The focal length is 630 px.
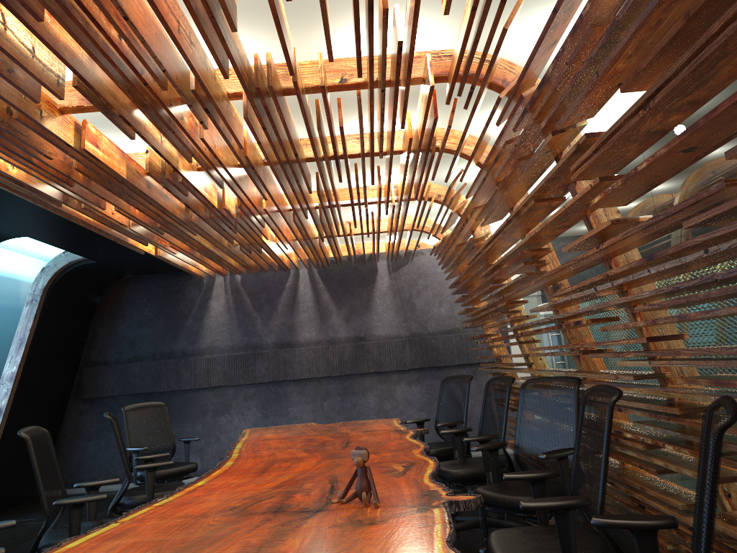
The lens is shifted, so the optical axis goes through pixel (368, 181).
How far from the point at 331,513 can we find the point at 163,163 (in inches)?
123

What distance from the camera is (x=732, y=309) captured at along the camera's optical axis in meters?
2.24

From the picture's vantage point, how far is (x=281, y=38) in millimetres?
2930

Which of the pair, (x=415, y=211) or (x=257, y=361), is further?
(x=257, y=361)

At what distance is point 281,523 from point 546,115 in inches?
94.3

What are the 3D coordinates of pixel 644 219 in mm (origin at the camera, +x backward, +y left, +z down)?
(-3000, -1312, 181)

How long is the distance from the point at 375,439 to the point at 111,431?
5.76m

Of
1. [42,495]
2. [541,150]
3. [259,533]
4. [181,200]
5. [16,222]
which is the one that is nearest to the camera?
[259,533]

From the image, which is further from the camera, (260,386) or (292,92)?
(260,386)

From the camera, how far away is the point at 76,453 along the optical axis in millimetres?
9199

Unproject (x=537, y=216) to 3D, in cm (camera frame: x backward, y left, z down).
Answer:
(-434, -117, 24)

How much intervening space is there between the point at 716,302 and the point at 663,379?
117cm

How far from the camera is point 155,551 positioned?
7.81 ft

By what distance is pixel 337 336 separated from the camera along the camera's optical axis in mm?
9618

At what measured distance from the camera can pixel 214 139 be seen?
4.41 metres

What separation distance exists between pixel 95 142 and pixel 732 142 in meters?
4.11

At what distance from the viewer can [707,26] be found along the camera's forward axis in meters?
1.99

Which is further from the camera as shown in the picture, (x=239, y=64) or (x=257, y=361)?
(x=257, y=361)

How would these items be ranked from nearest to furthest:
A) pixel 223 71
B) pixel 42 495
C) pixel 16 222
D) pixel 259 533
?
pixel 259 533
pixel 223 71
pixel 42 495
pixel 16 222

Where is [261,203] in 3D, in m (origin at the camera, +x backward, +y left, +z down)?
(-6.23, 1.06, 0.21)

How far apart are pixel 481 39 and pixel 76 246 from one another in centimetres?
542

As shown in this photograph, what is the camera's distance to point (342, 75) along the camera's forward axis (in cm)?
390

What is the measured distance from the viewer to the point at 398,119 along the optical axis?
230 inches
